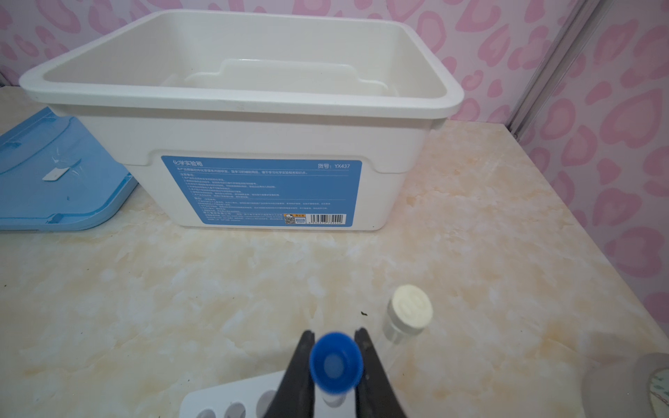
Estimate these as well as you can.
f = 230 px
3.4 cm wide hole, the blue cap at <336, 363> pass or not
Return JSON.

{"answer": true}

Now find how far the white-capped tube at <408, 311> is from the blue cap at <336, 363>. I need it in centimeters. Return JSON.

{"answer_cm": 3.0}

